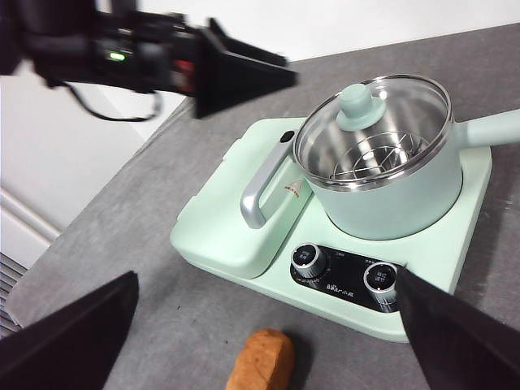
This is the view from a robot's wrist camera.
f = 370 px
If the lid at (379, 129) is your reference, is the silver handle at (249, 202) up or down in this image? down
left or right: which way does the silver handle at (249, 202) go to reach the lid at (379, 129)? right
